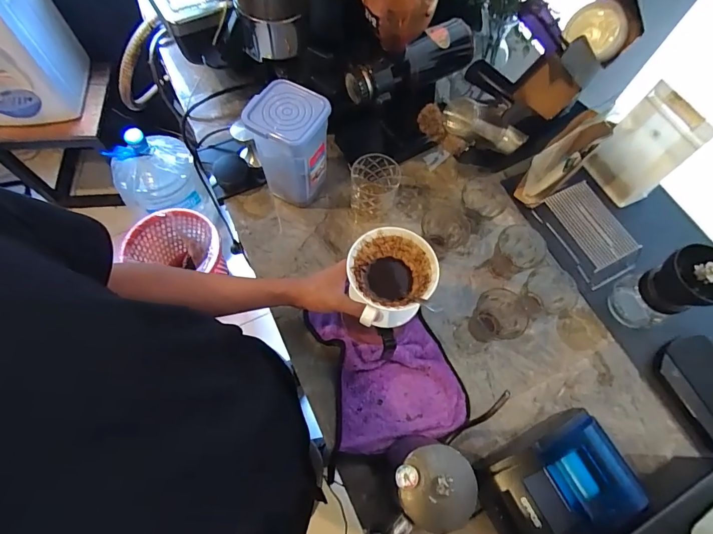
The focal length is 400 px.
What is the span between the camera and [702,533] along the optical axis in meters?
0.440

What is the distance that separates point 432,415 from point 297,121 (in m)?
0.477

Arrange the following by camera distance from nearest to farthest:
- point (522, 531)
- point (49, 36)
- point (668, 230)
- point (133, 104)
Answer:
point (522, 531) → point (668, 230) → point (133, 104) → point (49, 36)

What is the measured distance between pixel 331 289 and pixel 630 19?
626 millimetres

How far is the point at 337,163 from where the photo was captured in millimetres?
771

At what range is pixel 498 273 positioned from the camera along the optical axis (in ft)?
2.283

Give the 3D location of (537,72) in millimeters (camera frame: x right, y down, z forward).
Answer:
(326, -351, 716)

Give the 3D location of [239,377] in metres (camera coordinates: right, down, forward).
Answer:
(-0.122, 0.116, 0.416)

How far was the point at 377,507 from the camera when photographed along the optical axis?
54.5 centimetres

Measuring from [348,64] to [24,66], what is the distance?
1098 millimetres

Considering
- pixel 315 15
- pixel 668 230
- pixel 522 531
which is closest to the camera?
pixel 522 531

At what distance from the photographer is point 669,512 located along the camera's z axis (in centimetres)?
47.8

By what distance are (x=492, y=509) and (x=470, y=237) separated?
0.427 m

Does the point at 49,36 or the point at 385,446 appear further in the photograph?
the point at 49,36

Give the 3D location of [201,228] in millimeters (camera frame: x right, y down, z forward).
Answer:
(-558, -140, 1428)

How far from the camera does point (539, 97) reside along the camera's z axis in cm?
72.2

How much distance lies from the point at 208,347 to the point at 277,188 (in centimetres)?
43.2

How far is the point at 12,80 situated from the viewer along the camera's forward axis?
3.896 ft

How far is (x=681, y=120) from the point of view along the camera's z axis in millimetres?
637

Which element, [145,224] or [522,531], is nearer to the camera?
[522,531]

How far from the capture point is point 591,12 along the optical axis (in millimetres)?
631

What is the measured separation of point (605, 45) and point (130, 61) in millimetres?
957

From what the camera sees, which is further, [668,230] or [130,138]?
[130,138]
